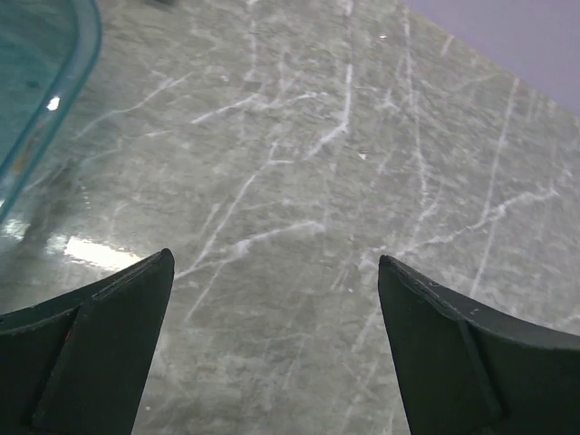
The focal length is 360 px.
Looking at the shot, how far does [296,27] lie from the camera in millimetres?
430

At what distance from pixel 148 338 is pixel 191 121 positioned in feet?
0.857

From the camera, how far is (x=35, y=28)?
307 millimetres

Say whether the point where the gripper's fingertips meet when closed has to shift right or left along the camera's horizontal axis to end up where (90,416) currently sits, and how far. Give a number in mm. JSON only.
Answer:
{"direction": "left", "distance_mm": 45}

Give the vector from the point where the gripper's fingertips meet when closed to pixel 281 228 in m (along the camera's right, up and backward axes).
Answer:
(-0.001, 0.009, -0.201)

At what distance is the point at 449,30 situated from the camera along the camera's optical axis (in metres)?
0.555

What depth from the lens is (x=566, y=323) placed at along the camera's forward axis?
0.484 meters

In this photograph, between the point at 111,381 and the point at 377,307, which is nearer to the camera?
the point at 111,381

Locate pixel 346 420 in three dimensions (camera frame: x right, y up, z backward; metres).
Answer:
(0.054, -0.185, -0.325)

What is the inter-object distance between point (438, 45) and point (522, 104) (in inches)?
7.29

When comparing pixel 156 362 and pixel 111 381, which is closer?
pixel 111 381

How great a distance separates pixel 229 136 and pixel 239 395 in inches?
9.39

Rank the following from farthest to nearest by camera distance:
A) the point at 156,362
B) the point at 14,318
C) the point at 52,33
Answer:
the point at 52,33 → the point at 156,362 → the point at 14,318

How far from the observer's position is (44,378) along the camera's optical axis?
7.3cm

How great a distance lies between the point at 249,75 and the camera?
38.3cm

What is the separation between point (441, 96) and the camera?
1.661 feet

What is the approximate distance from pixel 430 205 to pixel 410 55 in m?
0.225

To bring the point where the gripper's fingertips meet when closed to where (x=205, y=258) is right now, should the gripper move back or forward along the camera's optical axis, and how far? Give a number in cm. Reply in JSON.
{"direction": "forward", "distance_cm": 16.4}

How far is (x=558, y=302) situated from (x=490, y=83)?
0.346m

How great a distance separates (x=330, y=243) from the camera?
0.368 m

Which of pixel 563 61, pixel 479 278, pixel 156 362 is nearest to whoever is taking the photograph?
pixel 156 362

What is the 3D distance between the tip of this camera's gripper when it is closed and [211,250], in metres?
0.180

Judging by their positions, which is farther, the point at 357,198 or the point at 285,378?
the point at 357,198

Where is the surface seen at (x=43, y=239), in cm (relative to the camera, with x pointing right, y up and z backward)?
(-18.7, -1.5, -26.9)

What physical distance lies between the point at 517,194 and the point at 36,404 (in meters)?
0.596

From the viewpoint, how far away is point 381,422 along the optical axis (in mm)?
338

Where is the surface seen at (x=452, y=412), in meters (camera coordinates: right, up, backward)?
(0.038, -0.045, -0.082)
